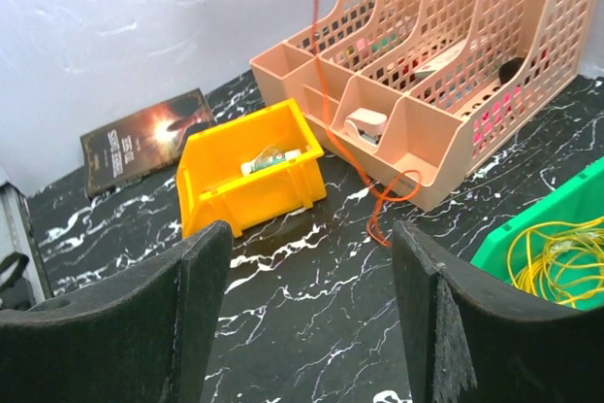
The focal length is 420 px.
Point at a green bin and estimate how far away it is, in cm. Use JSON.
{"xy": [598, 186], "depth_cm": 37.0}
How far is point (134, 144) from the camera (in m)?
0.651
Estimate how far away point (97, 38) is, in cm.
63.1
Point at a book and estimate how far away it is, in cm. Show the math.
Position in the image: (146, 135)
Opposite edges: (85, 168), (212, 114)
Apparent size = √((212 − 85)² + (168 − 114)²) = 138 px
Actual size ≈ 20.7 cm
Depth = focal length × actual size ÷ apparent size = 420 × 20.7 ÷ 138 = 63.0 cm
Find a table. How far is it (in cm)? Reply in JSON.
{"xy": [389, 203], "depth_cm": 48.7}
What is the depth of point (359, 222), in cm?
47.5
